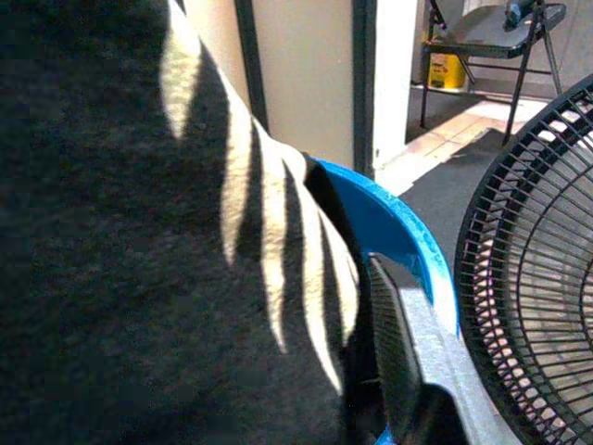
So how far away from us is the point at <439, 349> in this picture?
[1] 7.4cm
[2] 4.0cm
1
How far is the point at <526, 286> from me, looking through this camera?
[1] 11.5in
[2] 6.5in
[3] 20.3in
1
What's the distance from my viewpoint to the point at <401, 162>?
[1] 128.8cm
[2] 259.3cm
1
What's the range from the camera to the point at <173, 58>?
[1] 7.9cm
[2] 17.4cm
1
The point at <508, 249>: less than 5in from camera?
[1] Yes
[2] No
2
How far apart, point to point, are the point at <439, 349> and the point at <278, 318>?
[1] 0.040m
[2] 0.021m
1
